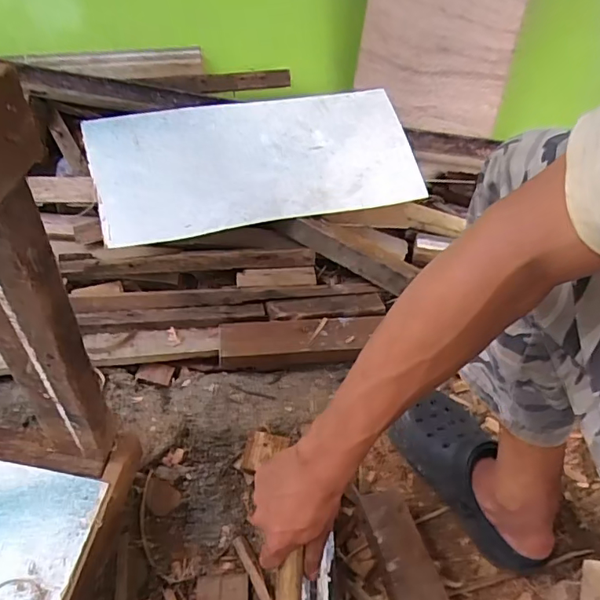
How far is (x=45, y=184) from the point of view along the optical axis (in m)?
0.903

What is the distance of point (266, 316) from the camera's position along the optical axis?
2.768 feet

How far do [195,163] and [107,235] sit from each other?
0.677 feet

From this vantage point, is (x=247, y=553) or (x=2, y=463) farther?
(x=247, y=553)

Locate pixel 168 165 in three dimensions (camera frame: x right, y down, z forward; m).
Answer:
(-0.235, -0.240, 0.902)

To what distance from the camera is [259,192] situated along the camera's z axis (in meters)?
0.910

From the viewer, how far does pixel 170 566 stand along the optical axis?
25.13 inches

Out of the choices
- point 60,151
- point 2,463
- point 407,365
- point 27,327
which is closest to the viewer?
point 407,365

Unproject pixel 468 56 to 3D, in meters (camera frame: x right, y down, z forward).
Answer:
(0.377, -0.546, 1.138)

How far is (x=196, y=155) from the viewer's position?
36.05 inches

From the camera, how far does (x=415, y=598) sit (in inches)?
22.20

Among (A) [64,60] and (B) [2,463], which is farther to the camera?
(A) [64,60]

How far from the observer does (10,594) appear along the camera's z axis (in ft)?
1.603

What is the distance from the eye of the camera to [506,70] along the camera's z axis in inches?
47.39

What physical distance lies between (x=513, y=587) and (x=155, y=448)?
0.510 metres

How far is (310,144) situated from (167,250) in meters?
0.348

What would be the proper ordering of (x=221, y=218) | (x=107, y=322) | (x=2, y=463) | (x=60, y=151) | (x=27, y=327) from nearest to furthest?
(x=27, y=327)
(x=2, y=463)
(x=107, y=322)
(x=221, y=218)
(x=60, y=151)

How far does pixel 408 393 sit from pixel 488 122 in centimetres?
106.9

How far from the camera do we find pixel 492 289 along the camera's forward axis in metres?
0.337

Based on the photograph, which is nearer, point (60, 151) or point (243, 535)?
point (243, 535)

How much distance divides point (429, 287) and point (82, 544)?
1.467ft

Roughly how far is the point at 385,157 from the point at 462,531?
2.230 ft

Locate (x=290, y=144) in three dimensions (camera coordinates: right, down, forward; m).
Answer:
(-0.017, -0.300, 0.973)
